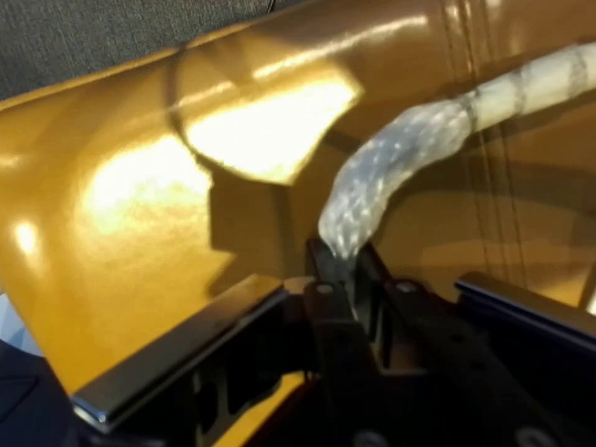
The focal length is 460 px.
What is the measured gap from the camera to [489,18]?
149 millimetres

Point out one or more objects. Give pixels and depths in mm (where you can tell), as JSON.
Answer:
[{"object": "rope", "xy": [413, 137]}, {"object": "tan chair seat", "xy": [134, 267], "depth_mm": 198}]

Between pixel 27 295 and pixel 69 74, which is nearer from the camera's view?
pixel 27 295

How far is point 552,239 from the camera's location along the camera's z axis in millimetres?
169

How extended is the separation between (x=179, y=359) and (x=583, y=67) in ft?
0.459

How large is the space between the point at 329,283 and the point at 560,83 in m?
0.092

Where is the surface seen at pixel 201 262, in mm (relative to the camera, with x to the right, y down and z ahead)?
(-42, 17, 193)

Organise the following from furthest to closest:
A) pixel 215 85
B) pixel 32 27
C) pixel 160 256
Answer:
1. pixel 32 27
2. pixel 160 256
3. pixel 215 85

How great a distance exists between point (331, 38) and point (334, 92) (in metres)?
0.018

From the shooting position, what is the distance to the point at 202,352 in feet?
0.321

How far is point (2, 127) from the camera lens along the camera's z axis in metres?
0.188

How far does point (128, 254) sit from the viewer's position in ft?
0.644

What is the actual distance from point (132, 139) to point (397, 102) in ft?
0.340

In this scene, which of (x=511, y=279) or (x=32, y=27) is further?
(x=32, y=27)

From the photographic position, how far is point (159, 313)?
20.5 centimetres

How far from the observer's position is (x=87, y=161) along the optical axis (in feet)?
0.607

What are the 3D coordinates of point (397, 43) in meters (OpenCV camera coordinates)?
(0.033, -0.061, 0.156)

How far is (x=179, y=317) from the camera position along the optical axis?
0.205 meters
